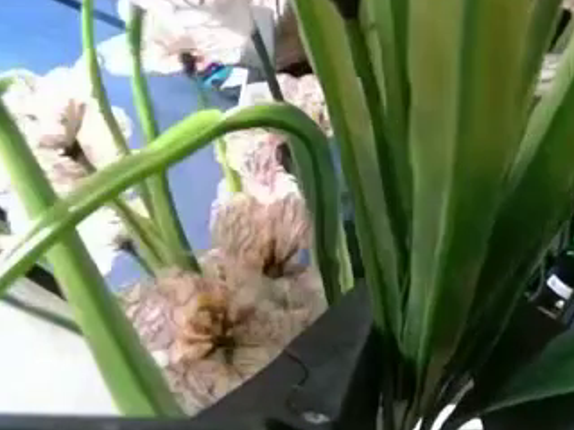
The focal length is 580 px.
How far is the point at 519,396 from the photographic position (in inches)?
2.94

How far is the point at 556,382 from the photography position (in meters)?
0.069

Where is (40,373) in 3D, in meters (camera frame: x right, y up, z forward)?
(-0.166, -0.108, 0.426)

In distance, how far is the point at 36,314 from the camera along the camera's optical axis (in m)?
0.465

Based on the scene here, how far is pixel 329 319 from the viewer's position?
0.084 metres

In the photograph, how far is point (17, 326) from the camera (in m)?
0.454

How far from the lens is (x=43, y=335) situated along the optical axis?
1.477ft

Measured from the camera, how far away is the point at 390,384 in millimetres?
94

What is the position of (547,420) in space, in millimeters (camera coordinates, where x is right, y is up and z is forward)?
(34, -27, 72)

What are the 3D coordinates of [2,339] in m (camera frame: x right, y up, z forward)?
(-0.198, -0.088, 0.444)

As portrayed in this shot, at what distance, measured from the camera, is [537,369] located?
74 mm

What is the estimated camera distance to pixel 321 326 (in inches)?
3.24
